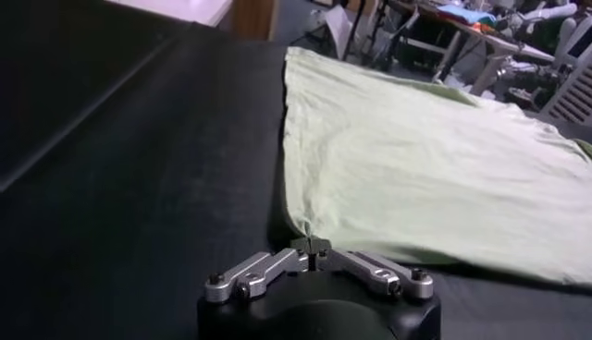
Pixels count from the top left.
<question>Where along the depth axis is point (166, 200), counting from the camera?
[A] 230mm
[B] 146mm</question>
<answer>[A] 230mm</answer>
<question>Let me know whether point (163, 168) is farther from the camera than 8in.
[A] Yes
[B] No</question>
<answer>[A] Yes</answer>
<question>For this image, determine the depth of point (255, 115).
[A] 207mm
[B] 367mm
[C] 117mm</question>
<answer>[B] 367mm</answer>
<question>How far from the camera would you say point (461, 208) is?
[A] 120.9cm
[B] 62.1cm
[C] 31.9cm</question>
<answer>[C] 31.9cm</answer>
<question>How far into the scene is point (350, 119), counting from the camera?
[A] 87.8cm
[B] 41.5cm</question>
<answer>[B] 41.5cm</answer>
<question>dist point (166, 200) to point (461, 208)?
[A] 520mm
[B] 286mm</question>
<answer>[B] 286mm</answer>
